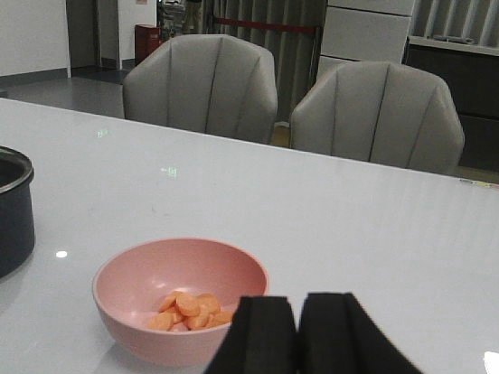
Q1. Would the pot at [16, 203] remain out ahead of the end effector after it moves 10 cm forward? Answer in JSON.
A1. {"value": true}

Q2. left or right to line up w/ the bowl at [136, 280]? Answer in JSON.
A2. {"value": "left"}

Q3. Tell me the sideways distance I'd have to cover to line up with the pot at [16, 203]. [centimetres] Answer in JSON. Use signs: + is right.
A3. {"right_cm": -24.7}

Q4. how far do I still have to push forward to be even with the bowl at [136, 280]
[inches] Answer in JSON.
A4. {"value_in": 9.4}

